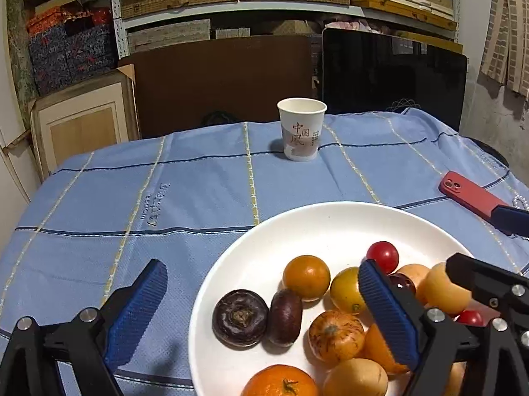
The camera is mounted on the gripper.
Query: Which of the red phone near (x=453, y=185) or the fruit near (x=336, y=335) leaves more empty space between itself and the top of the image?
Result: The fruit.
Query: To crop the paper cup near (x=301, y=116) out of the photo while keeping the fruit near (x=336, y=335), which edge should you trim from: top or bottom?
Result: Top.
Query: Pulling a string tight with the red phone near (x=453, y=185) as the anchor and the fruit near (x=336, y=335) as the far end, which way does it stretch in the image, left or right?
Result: Left.
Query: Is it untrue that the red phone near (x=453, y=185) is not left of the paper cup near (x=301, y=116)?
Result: No.
